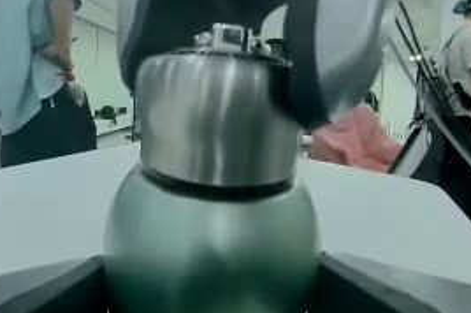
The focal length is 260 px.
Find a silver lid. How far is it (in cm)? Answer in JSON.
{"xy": [217, 127], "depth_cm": 7.0}
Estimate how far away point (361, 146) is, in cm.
179.9
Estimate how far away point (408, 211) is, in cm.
26.7
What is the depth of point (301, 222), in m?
0.082
